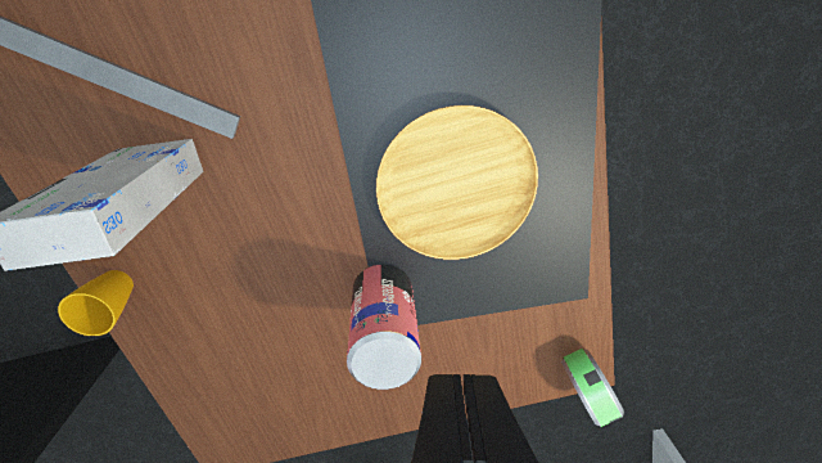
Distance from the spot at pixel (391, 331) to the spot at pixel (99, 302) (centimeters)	32
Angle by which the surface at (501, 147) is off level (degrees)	1
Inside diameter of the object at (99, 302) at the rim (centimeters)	5
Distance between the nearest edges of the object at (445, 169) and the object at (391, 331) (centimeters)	3
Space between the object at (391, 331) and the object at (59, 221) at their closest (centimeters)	19
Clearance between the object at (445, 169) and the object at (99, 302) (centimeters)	27
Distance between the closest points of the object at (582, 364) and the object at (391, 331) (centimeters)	20
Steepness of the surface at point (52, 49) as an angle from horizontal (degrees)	1
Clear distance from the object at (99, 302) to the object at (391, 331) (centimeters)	22
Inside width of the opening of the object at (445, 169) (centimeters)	16
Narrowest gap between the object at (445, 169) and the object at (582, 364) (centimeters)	18
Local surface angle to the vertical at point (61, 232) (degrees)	90
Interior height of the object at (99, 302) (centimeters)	5
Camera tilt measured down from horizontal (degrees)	63
